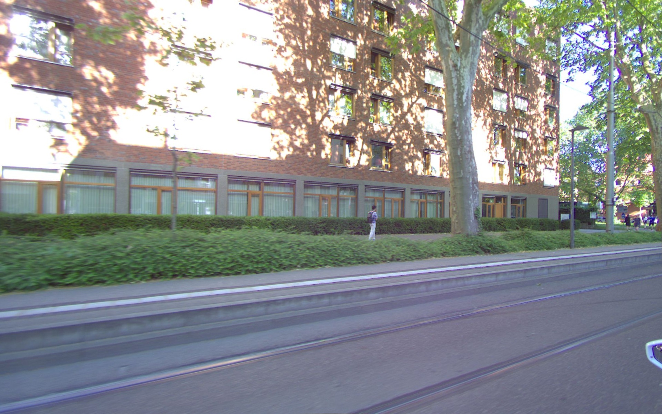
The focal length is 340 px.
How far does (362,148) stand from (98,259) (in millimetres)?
18556

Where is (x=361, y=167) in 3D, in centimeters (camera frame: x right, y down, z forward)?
(187, -267, 2255)

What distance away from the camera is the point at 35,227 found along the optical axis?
41.4 ft

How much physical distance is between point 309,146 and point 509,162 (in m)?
20.6

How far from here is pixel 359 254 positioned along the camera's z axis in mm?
8292

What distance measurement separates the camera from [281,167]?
1967 centimetres

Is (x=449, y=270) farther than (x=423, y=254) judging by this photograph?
No

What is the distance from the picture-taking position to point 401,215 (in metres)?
22.9

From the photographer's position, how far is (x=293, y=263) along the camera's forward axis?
7.47 m

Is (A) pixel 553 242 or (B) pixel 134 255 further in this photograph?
(A) pixel 553 242

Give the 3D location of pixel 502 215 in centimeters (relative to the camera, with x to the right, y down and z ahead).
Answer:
(1399, 46, 2802)

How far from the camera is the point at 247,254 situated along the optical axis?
6987mm

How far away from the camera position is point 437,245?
33.1 ft

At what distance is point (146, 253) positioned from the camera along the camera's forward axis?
6176 millimetres

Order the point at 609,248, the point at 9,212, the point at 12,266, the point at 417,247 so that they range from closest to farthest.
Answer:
the point at 12,266, the point at 417,247, the point at 609,248, the point at 9,212

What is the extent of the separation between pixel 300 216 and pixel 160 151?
24.6 feet

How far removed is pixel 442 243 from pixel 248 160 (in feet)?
39.7

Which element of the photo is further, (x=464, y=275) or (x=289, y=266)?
(x=289, y=266)

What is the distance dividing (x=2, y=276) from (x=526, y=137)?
37.1 metres

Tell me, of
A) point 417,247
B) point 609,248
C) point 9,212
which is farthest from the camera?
point 9,212

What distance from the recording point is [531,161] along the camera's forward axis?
109 feet

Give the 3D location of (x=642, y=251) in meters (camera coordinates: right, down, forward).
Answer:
(10.18, 1.34, 11.19)

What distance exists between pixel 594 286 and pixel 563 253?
3.35 meters
